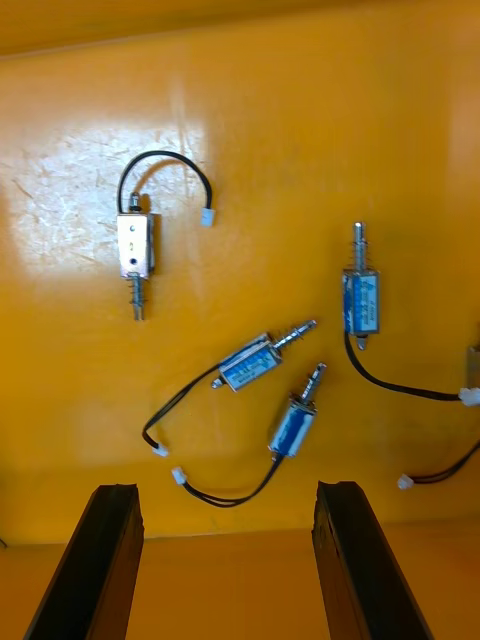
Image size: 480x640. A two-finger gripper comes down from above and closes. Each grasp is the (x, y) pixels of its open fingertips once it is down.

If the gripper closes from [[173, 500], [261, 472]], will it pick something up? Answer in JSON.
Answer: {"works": false, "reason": "misses"}

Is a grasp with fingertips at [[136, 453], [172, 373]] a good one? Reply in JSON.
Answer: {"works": false, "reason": "slips"}

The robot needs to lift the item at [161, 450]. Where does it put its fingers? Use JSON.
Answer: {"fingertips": [[120, 428], [188, 430]]}

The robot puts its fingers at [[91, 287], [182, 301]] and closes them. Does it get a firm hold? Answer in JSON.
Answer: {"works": true}

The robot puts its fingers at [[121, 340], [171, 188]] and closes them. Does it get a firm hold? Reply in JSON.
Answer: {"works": true}

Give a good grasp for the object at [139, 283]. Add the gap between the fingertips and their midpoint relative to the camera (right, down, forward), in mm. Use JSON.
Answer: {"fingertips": [[105, 258], [177, 260]], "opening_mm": 36, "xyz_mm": [-44, -25, 194]}

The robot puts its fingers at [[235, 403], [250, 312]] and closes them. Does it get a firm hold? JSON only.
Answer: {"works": true}

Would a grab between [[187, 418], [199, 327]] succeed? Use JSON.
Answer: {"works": false, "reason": "slips"}

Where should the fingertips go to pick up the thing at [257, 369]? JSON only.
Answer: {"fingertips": [[227, 330], [266, 387]]}

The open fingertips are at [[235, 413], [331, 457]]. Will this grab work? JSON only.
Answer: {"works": true}

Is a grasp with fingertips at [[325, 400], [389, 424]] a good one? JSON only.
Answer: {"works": false, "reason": "misses"}

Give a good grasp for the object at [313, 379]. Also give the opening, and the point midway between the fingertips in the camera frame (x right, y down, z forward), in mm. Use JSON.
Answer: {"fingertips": [[259, 410], [322, 435]], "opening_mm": 37, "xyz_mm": [33, 61, 212]}

